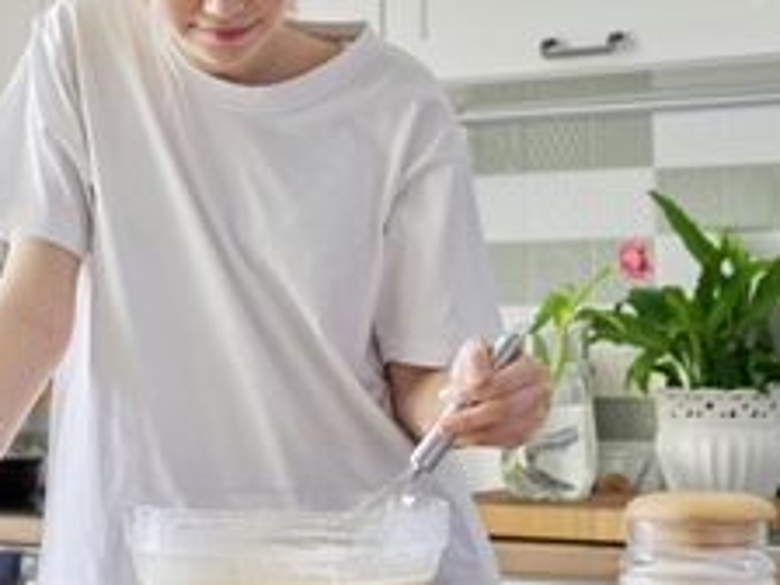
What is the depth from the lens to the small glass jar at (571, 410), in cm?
271.9
